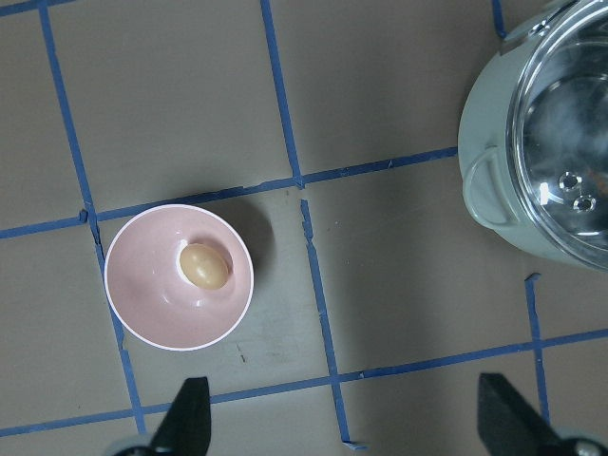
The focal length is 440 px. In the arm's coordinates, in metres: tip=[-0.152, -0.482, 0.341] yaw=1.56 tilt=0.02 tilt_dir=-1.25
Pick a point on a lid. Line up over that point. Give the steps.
Lid: pixel (558, 114)
Where the gripper would land: (323, 246)
Offset right in the image ≈ 0.237 m
Offset up in the image ≈ 0.138 m
Image right, in the arm's axes = (cos(yaw), sin(yaw)) = (cos(1.56), sin(1.56)) = (0.011, 1.000)
Image up, in the arm's axes = (-sin(yaw), cos(yaw)) = (-1.000, 0.011)
Move = offset right × image right + offset up × image up = 0.237 × (0.011, 1.000) + 0.138 × (-1.000, 0.011) = (-0.135, 0.239) m
New position = tip + move = (-0.152, -0.482) + (-0.135, 0.239) = (-0.287, -0.243) m
Distance to move = √((-0.135)² + 0.239²) = 0.274 m
Lined up before the move (within 0.02 m)? 0.274 ≥ 0.02, so no
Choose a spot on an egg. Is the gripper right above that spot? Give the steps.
Egg: pixel (203, 265)
Where the gripper would land: (323, 246)
Offset right in the image ≈ -0.127 m
Offset up in the image ≈ -0.013 m
Image right, in the arm's axes = (cos(yaw), sin(yaw)) = (cos(1.56), sin(1.56)) = (0.011, 1.000)
Image up, in the arm's axes = (-sin(yaw), cos(yaw)) = (-1.000, 0.011)
Move = offset right × image right + offset up × image up = -0.127 × (0.011, 1.000) + (-0.013) × (-1.000, 0.011) = (0.012, -0.127) m
New position = tip + move = (-0.152, -0.482) + (0.012, -0.127) = (-0.140, -0.609) m
Distance to move = √(0.012² + (-0.127)²) = 0.128 m
Lined up (within 0.02 m)? 0.128 ≥ 0.02, so no
